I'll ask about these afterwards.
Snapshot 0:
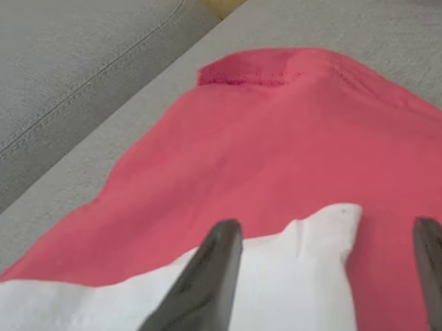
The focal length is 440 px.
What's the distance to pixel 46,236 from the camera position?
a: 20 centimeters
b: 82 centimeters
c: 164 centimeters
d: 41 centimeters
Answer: a: 20 centimeters
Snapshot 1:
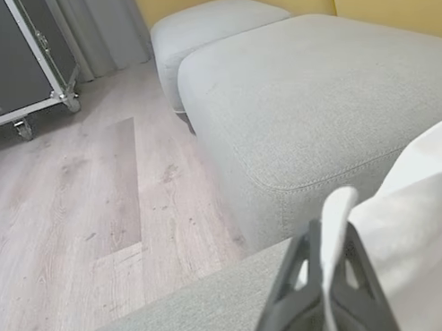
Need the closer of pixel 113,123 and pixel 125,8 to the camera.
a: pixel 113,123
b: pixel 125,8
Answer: a: pixel 113,123
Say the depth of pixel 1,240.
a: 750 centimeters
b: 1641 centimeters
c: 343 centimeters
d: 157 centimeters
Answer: d: 157 centimeters
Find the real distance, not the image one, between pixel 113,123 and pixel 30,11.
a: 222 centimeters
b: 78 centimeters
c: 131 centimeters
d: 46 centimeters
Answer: b: 78 centimeters
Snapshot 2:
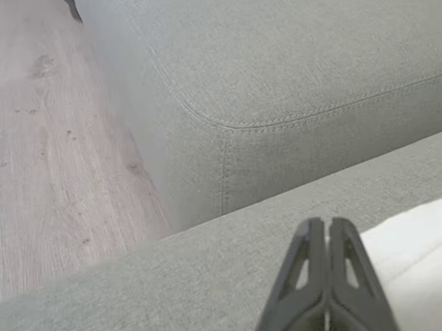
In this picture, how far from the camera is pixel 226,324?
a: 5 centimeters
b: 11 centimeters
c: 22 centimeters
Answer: c: 22 centimeters
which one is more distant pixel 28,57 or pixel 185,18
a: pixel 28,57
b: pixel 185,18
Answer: a: pixel 28,57
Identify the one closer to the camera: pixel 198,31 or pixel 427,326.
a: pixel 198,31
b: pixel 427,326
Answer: b: pixel 427,326
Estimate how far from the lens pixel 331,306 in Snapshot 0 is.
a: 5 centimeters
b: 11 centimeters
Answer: b: 11 centimeters
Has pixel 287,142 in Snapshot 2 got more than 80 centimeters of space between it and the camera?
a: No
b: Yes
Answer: a: No
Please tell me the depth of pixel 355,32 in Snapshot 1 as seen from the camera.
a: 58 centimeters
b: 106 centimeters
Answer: b: 106 centimeters
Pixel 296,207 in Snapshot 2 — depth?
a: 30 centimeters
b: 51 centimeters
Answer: a: 30 centimeters
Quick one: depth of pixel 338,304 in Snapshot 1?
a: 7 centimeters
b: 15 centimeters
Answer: a: 7 centimeters
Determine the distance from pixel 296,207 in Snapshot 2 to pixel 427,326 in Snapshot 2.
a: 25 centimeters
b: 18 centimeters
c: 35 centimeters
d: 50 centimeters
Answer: b: 18 centimeters
